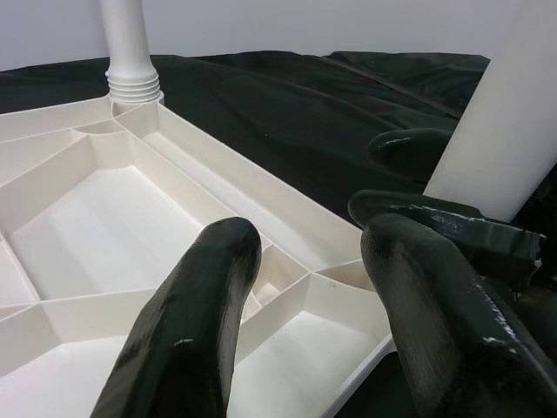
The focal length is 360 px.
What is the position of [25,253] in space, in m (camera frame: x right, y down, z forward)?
(-0.159, 0.029, 0.221)

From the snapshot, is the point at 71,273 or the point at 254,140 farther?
the point at 254,140

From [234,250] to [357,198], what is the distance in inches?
2.92

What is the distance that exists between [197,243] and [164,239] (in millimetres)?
179

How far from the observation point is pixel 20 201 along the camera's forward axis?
23.7cm

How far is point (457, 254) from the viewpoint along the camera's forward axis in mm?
71

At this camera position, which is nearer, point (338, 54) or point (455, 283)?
point (455, 283)

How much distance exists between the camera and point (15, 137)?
0.279 meters

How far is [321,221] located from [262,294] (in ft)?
0.205

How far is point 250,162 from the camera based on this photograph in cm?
27.4

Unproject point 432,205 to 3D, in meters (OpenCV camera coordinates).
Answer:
(0.053, -0.001, 0.124)

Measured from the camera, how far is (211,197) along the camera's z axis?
24.9 centimetres

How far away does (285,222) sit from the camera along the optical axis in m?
0.263

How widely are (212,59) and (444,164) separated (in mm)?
466

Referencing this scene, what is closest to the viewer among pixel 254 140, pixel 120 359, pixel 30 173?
pixel 120 359

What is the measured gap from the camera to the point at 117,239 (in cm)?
24.2

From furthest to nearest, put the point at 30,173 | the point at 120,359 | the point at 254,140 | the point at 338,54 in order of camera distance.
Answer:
the point at 338,54
the point at 254,140
the point at 30,173
the point at 120,359

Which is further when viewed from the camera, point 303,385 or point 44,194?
point 44,194

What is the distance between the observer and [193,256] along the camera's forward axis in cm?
7.4

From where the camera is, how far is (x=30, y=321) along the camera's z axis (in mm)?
161

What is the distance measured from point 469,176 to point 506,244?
0.028 m

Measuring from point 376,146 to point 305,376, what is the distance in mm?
121

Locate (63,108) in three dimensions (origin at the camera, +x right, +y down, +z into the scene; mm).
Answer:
(-179, -82, 293)
